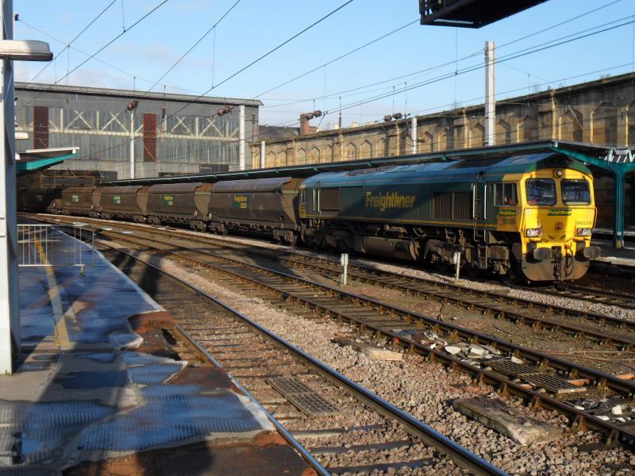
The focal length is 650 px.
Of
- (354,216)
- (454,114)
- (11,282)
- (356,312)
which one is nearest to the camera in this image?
(11,282)

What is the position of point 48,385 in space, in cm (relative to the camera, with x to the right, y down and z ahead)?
(-289, 158, 696)

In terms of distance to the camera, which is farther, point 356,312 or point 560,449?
point 356,312

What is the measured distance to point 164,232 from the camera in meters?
37.7

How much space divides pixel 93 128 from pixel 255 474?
6118cm

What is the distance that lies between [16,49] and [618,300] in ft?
44.5

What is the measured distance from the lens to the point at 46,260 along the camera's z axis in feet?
63.2

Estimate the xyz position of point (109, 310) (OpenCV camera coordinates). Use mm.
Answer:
(-3719, 1301, 11648)

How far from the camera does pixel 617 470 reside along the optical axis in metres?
5.80

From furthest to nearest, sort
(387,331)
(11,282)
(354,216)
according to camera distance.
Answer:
(354,216) → (387,331) → (11,282)

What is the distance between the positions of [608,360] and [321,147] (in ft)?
167

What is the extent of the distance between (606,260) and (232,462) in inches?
629

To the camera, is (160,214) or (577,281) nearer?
(577,281)

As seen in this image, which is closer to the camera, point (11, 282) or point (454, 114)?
point (11, 282)

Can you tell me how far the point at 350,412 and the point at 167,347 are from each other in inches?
127

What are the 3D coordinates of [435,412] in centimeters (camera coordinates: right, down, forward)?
(133, 197, 734)

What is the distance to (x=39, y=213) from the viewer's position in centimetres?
6600

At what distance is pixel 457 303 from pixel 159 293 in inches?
281

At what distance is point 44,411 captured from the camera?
242 inches

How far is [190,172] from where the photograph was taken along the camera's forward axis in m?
63.8

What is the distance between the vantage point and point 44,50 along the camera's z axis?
6195 millimetres

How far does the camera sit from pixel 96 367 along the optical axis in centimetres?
780

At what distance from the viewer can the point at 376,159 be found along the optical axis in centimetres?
2516
